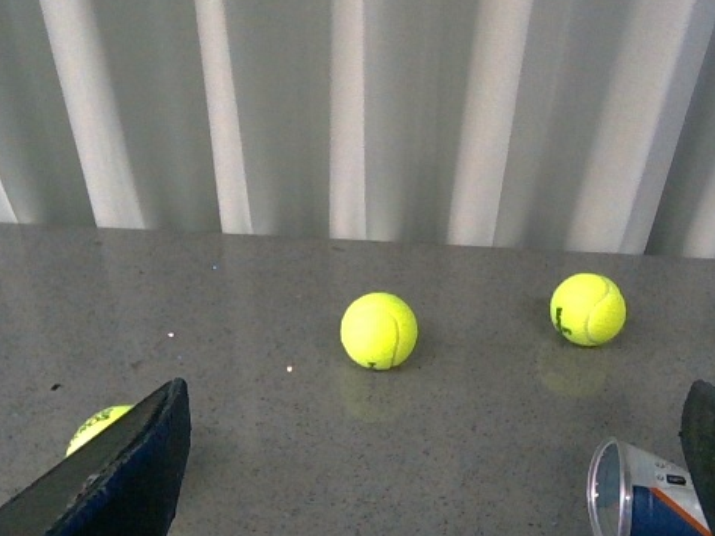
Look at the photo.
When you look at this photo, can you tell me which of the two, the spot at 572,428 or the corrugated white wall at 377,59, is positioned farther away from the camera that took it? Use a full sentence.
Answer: Given the spot at 572,428 and the corrugated white wall at 377,59, the farther one from the lens is the corrugated white wall at 377,59.
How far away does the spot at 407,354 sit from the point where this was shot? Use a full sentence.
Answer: The estimated depth of the spot at 407,354 from the camera is 526 millimeters.
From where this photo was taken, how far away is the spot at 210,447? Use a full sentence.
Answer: Relative to the camera, the spot at 210,447 sits at a depth of 453 millimeters.
